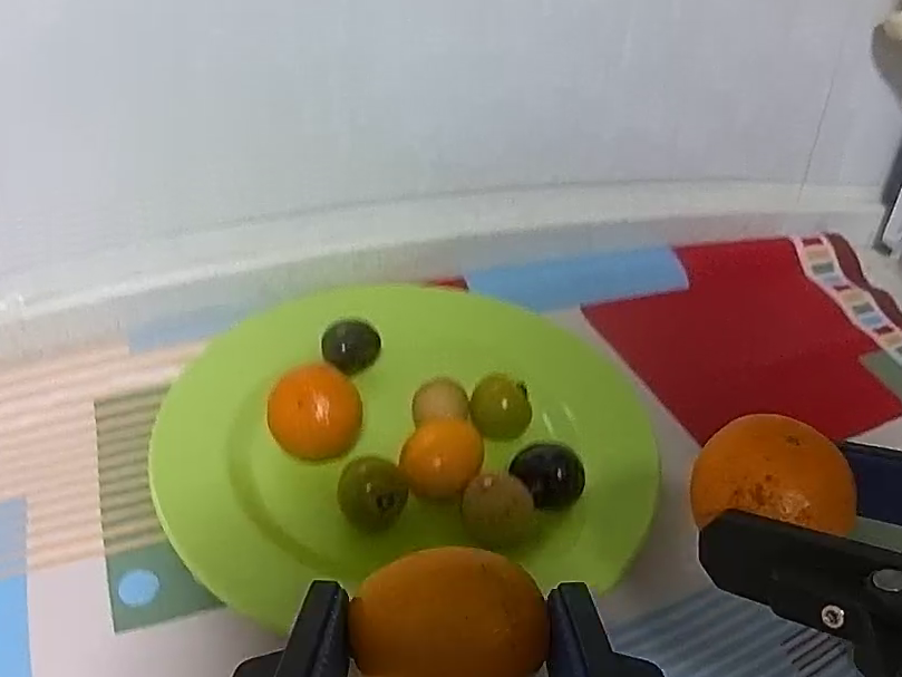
the smaller orange at pixel (x=445, y=452) - width ... 2.9 cm.
farthest of the green plate and the small orange fruit at pixel (x=452, y=624) ... The green plate.
the smaller orange at pixel (x=445, y=452)–the green plate at pixel (x=253, y=518) distance ... 8.0 cm.
